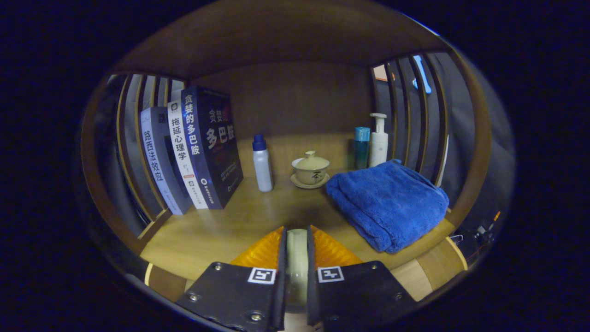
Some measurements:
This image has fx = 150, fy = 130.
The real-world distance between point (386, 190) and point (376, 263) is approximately 6.2 in.
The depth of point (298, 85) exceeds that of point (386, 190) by 5.1 in.
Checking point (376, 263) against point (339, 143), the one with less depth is point (376, 263).
